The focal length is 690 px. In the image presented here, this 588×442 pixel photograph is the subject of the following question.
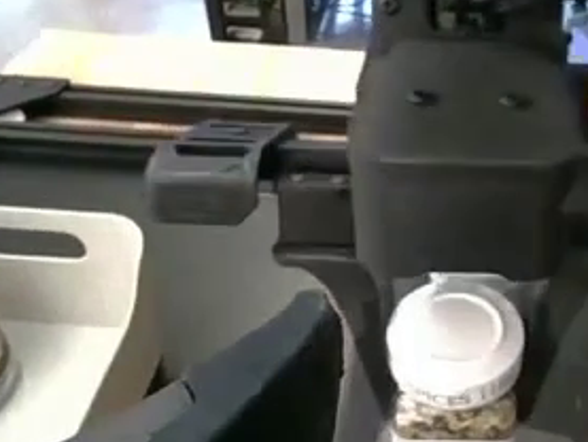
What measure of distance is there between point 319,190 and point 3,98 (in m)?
0.438

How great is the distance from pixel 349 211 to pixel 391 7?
0.066m

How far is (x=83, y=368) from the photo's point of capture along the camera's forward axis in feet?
1.355

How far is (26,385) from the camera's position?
40.2cm

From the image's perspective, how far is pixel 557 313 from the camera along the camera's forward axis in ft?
0.690

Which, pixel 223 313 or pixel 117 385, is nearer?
pixel 117 385

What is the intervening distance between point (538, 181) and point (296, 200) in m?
0.095

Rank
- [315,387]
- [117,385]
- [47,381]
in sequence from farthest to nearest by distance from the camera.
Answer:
[47,381], [117,385], [315,387]

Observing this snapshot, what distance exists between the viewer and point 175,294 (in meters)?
0.449

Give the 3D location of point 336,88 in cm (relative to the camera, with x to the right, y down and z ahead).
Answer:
(3.7, -11.3, 59.1)

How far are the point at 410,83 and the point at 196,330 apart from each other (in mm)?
299

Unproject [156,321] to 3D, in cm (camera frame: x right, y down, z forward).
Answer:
(-6.9, 5.2, 38.6)

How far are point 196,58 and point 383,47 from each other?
0.494 metres

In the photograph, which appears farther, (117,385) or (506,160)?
(117,385)

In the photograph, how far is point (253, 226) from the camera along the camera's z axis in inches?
19.18

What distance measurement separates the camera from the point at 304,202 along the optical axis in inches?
8.41

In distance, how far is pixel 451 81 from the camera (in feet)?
0.510

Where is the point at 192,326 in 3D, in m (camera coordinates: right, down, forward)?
(-0.057, 0.062, 0.431)

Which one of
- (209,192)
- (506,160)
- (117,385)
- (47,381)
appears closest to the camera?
(506,160)

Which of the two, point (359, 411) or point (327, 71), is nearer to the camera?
point (359, 411)

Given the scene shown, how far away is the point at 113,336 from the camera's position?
1.384ft

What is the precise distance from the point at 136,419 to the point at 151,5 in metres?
2.900

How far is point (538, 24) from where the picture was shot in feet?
0.536
